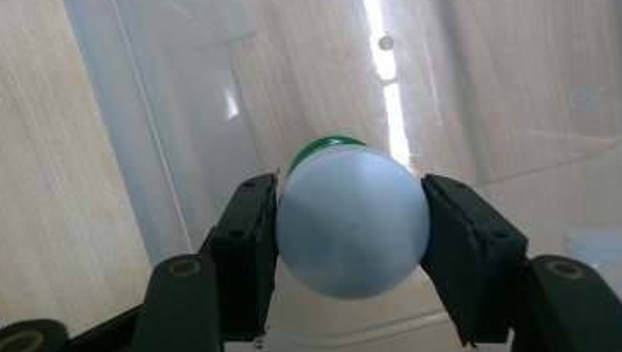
- Work out whether the surface at (x=167, y=33) or the surface at (x=598, y=320) is the more distant one.
- The surface at (x=167, y=33).
- Is the gap between the camera and the surface at (x=298, y=342) smaller than 10 centimetres?
- No.
- Pick the farther one: the surface at (x=43, y=19) or the small round container at pixel (x=353, y=227).
- The surface at (x=43, y=19).
- distance from camera to the surface at (x=457, y=196)?
- 8.8 centimetres.
- What is the depth value of the surface at (x=164, y=205)?
- 17.6 centimetres.
- what is distance of the surface at (x=485, y=251) to the camera
- 7.0 centimetres.
- How much distance lies between the surface at (x=164, y=205) and the small round container at pixel (x=353, y=227), point to point?
- 11.7 centimetres.
- dist the surface at (x=457, y=196) to the surface at (x=298, y=342)?
- 13.0 centimetres.
